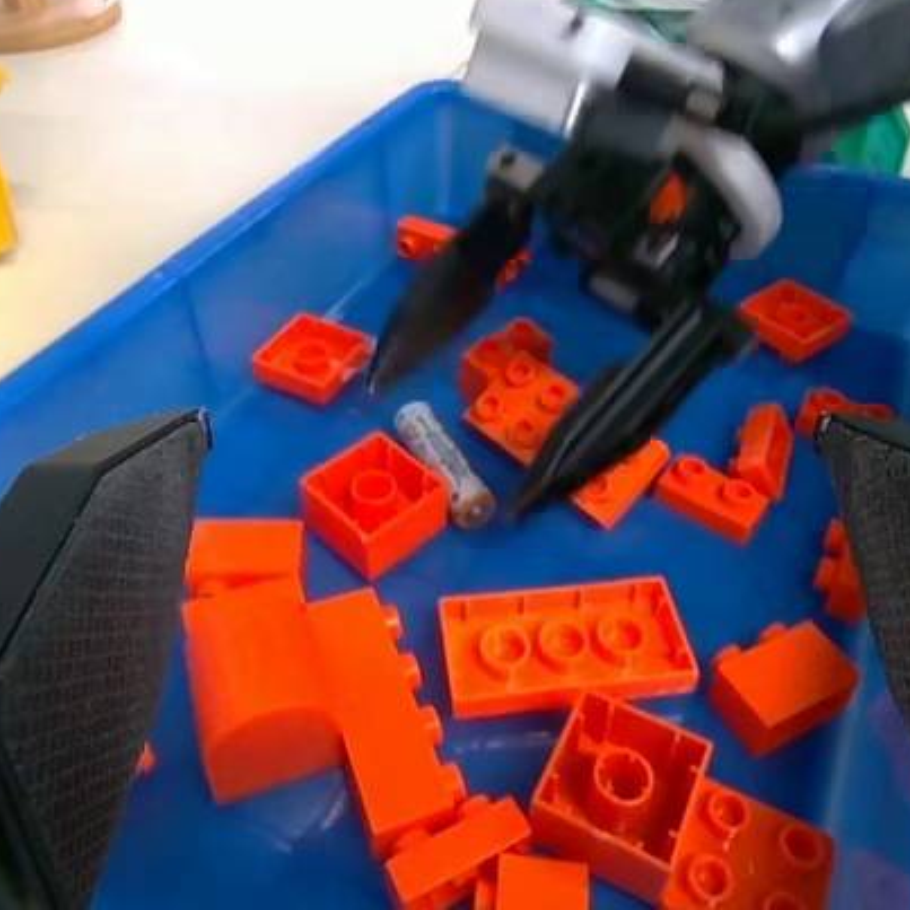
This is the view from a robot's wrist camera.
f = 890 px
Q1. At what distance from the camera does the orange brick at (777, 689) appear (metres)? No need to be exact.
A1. 0.21 m.

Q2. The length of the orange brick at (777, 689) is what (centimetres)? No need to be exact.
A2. 3 cm.

